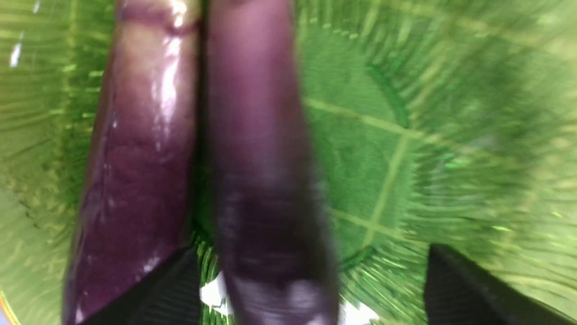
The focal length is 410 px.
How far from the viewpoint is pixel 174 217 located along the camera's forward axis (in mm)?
150

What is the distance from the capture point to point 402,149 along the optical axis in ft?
0.495

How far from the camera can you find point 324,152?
157 mm

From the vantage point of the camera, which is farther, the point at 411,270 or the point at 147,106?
the point at 411,270

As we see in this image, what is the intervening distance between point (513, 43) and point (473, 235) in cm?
6.8

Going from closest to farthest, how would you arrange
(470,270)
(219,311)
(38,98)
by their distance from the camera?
(470,270) → (38,98) → (219,311)

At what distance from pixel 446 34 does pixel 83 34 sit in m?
0.128

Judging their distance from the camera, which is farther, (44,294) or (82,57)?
(44,294)

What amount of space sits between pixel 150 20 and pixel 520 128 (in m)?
0.128

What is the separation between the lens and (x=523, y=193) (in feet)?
0.471

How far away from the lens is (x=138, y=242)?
14.7 cm

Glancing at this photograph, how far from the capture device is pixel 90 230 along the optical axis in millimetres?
146

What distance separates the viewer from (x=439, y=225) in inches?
6.13

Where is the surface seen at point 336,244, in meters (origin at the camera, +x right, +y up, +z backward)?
(0.016, -0.030, -0.166)

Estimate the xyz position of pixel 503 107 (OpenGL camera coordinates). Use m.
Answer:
(0.069, 0.021, -0.139)

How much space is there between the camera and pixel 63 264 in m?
0.205

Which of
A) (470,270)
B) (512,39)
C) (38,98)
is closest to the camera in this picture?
(470,270)

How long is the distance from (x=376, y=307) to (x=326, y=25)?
11.4 cm

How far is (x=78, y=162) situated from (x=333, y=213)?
11.0 cm

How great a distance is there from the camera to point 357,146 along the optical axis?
0.154 meters

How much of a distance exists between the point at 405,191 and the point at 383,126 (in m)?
0.026

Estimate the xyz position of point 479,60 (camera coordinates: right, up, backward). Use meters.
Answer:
(0.060, 0.036, -0.136)

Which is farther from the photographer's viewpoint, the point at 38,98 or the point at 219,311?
the point at 219,311
